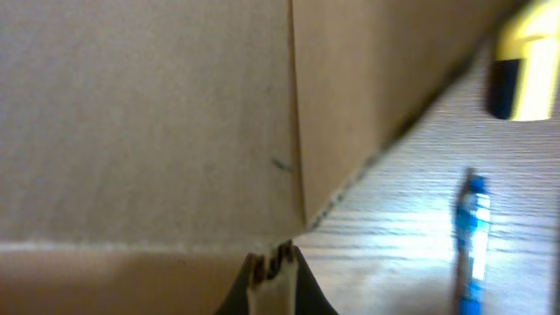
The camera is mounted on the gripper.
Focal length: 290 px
Is it point [250, 70] or point [485, 262] that's farther from the camera?
Answer:
point [485, 262]
Judge whether point [83, 131] lies more than 100 millimeters away from the camera.
Answer:
yes
Measure point [361, 147] to point [482, 153], straight line. I need it in mm. Number only.
Answer:
77
Give an estimate of the distance between point [500, 219] and point [83, 131]. I need it in mm. Number only.
Answer:
278
